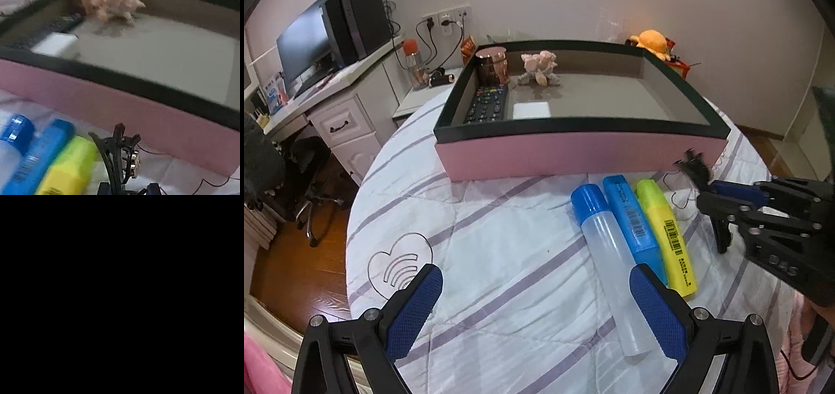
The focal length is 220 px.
<question>In the actual world, point (179, 12) is how far from the yellow highlighter at pixel (57, 194)?
A. 54.5 centimetres
B. 15.2 centimetres
C. 28.8 centimetres</question>
<answer>C</answer>
<question>What's the camera depth reading for the pink figurine at pixel (117, 3)?
A. 16.5 centimetres
B. 27.0 centimetres</question>
<answer>B</answer>
<question>what's the gap in depth from the yellow highlighter at pixel (57, 194) to the blue cap at pixel (17, 131)
A. 1.7 centimetres
B. 3.1 centimetres</question>
<answer>B</answer>
<question>Estimate the distance from the camera to point (17, 132).
A. 15.2 centimetres
B. 7.1 centimetres</question>
<answer>A</answer>
<question>The pink figurine at pixel (117, 3) to the blue cap at pixel (17, 131), how far?
A. 20.4 centimetres
B. 30.4 centimetres
C. 45.4 centimetres</question>
<answer>A</answer>
<question>What is the depth value of point (206, 5)?
A. 46.4 centimetres
B. 16.3 centimetres
C. 27.5 centimetres</question>
<answer>C</answer>
